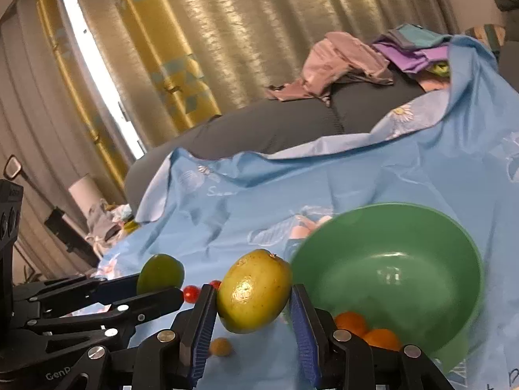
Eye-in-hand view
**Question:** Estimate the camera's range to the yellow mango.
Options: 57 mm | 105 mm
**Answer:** 105 mm

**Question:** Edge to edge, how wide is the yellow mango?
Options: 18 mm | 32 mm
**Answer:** 32 mm

